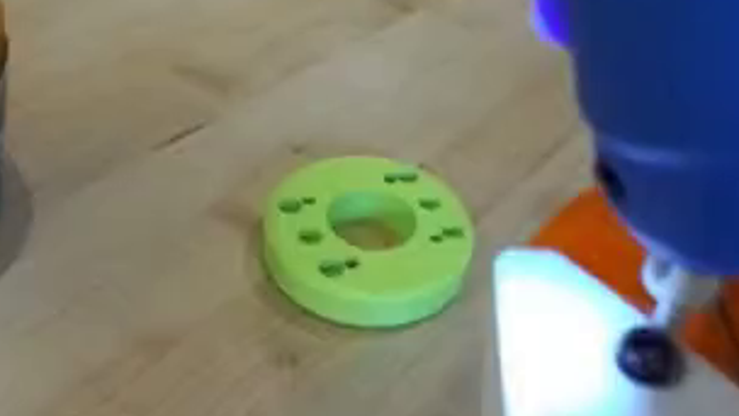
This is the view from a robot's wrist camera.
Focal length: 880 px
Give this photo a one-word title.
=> Ring
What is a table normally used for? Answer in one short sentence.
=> A table is normally used to put things on or work at.
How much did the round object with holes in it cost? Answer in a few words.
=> Can't tell from the photo.
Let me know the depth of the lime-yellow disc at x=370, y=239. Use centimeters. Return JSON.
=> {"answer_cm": 38}
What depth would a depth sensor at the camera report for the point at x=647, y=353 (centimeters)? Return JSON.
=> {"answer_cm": 10}
